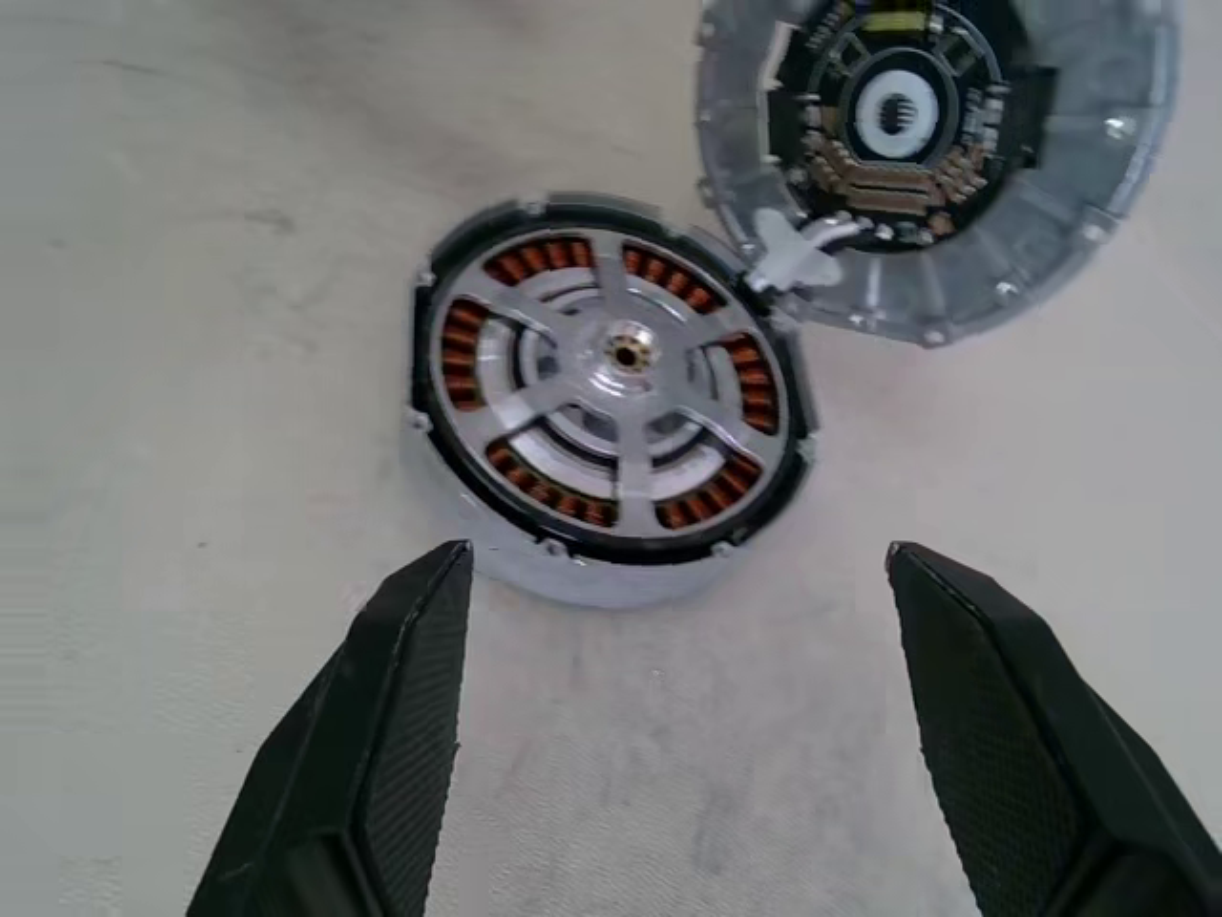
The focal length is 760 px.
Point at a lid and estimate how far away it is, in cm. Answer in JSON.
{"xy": [986, 132], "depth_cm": 13.6}
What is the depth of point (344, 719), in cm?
6.8
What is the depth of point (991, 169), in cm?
13.7
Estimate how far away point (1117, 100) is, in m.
0.118
